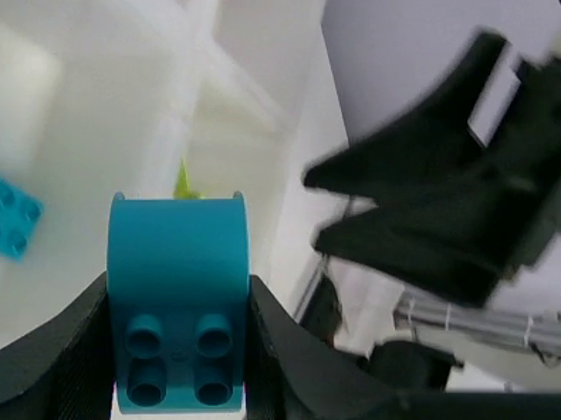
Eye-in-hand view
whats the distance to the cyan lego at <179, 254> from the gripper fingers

3.0 centimeters

